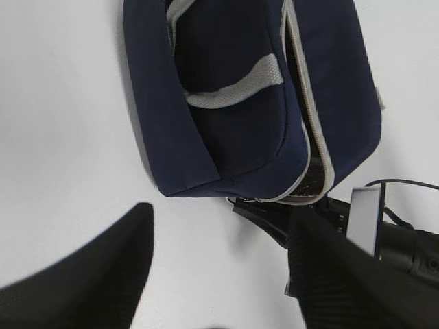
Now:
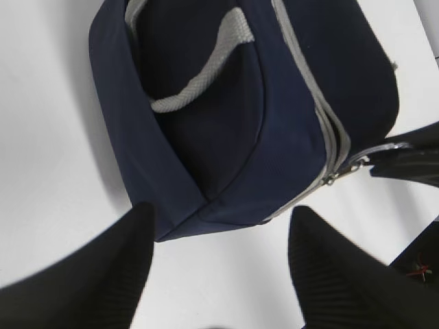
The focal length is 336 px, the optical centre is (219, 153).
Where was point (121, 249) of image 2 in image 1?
on the gripper
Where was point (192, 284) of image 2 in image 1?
[209, 279]
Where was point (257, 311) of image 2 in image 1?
[269, 315]
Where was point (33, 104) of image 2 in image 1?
[85, 97]
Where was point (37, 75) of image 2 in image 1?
[91, 72]
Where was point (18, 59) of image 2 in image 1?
[77, 57]
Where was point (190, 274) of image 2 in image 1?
[208, 269]
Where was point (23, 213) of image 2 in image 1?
[67, 192]
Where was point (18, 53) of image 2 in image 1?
[77, 51]
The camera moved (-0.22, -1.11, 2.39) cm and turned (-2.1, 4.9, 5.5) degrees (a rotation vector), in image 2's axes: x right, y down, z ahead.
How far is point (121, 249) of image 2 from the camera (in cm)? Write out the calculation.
In image 1: it moves with the camera, so can't triangulate
Depth by eye ≈ 9.3 cm
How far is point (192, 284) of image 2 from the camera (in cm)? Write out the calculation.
In image 1: (209, 279)
Lens distortion: small
Corrected for the turn = (209, 279) rotated by (2.1, -4.9, -5.5) degrees = (192, 267)
Shift in y = 267 - 284 = -17 px
Pixels from centre = 267 - 153 = 114 px
Depth = (focal length × move down - pixels from centre × move ahead) / shift = (336 × (-1.11) - 114 × 2.39) / (-17) = (-372.96 - 272.46) / (-17) = -645.42 / (-17) = 38.0 cm
